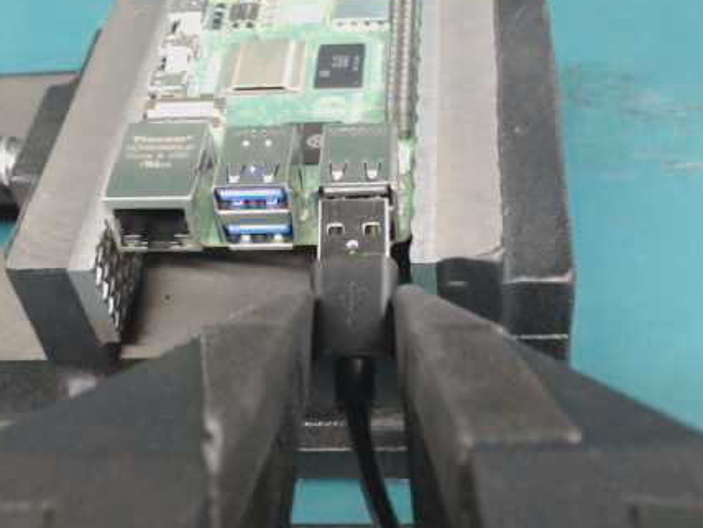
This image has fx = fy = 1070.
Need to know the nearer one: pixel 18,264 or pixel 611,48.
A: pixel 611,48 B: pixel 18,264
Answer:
B: pixel 18,264
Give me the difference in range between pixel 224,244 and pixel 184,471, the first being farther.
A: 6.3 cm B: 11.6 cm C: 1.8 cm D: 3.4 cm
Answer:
B: 11.6 cm
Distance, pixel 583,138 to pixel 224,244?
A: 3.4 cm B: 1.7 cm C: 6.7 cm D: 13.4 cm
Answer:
D: 13.4 cm
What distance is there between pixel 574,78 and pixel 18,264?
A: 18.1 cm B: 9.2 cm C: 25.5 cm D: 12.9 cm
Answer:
A: 18.1 cm
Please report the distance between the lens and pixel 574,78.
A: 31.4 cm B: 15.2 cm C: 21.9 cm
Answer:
A: 31.4 cm
